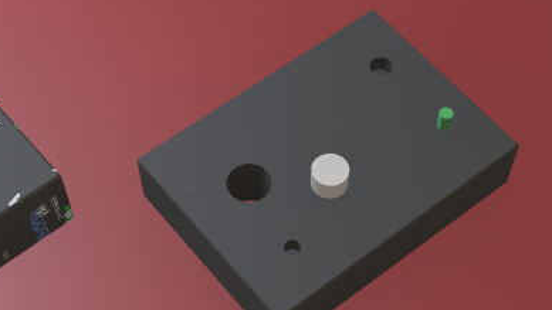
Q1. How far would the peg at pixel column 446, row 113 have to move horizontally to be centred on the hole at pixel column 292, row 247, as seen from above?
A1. 6.7 cm.

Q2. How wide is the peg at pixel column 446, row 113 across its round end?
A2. 0.4 cm.

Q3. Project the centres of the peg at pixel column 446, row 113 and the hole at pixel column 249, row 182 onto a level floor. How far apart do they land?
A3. 6.7 cm.

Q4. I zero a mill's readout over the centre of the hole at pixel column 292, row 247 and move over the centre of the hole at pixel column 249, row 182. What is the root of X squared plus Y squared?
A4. 2.7 cm.

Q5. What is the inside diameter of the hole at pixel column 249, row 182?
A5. 1.4 cm.

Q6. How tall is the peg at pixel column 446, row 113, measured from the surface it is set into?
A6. 0.7 cm.

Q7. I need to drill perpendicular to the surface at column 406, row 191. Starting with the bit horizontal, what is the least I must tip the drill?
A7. 90 deg.

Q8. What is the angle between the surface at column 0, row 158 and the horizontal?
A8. 0 deg.

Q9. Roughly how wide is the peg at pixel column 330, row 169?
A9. 1.2 cm.

